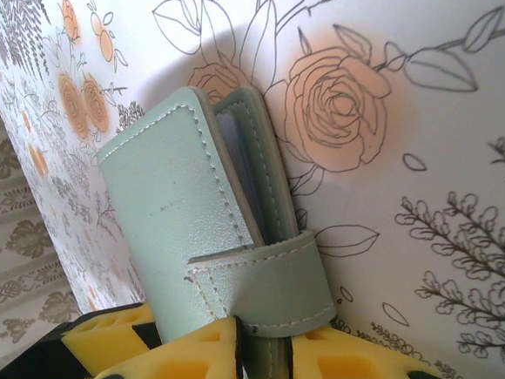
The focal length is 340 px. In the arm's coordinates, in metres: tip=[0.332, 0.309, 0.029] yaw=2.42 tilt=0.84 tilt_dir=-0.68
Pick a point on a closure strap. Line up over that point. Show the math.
Closure strap: pixel (273, 287)
Going straight down, the gripper lands at: (264, 334)
Gap right in the image: about 0.005 m
Gap up in the image: about 0.020 m
Image right, in the arm's axes = (cos(yaw), sin(yaw)) = (cos(2.42), sin(2.42)) = (-0.751, 0.661)
Image up, in the arm's axes = (-sin(yaw), cos(yaw)) = (-0.661, -0.751)
Move = gap right * image right + gap up * image up = 0.005 * (-0.751, 0.661) + 0.020 * (-0.661, -0.751) = (-0.017, -0.012) m
New position = tip + move = (0.332, 0.309) + (-0.017, -0.012) = (0.315, 0.297) m
Length of the move = sqrt((-0.017)^2 + (-0.012)^2) = 0.021 m
Lined up before moving (within 0.02 m)? 0.021 >= 0.02, so no
